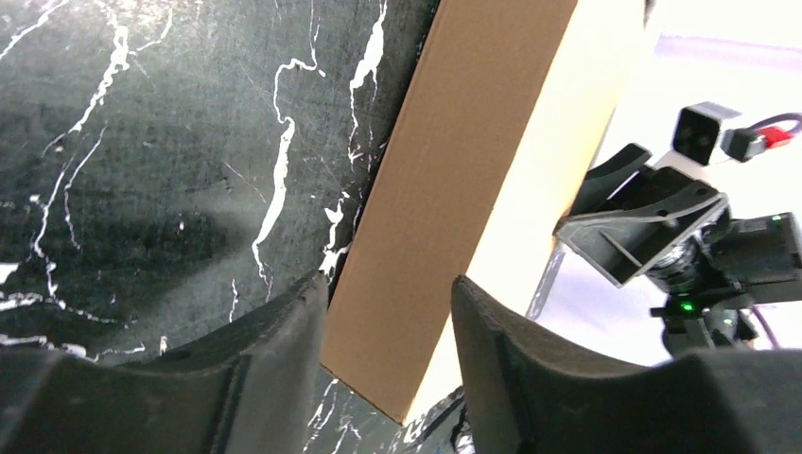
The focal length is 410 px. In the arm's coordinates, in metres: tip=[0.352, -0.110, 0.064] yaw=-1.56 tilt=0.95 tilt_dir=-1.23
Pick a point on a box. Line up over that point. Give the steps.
Box: pixel (522, 71)
Where the gripper would land: (297, 233)
Offset right in the picture ≈ 0.085 m
Offset up in the picture ≈ 0.057 m
Picture right, in the arm's axes = (cos(yaw), sin(yaw)) = (cos(-1.56), sin(-1.56)) = (0.011, -1.000)
Picture up, in the arm's axes = (-sin(yaw), cos(yaw)) = (1.000, 0.011)
Move = offset right · picture right + offset up · picture up = 0.085 · (0.011, -1.000) + 0.057 · (1.000, 0.011) = (0.058, -0.084) m
Goal = tip + move = (0.352, -0.110) + (0.058, -0.084) = (0.410, -0.194) m
Length of the move = √(0.058² + (-0.084)²) = 0.102 m
Lined up before the move (within 0.02 m)? 0.102 ≥ 0.02, so no
